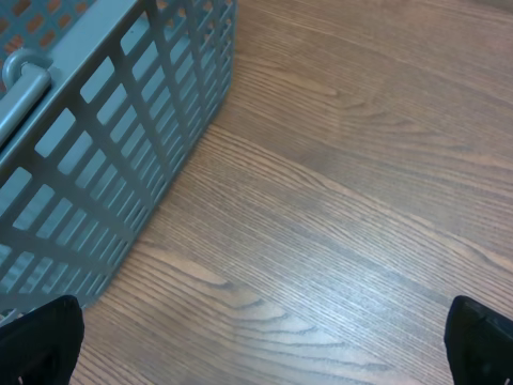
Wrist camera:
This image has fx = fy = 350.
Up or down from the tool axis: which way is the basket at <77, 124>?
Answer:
Up.
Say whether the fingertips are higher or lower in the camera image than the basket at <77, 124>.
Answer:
Lower.
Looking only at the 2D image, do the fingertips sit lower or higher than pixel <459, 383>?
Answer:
Higher.
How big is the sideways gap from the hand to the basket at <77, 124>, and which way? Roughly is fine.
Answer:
Left: 94 mm.
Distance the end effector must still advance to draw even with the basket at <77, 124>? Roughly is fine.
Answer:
106 mm.
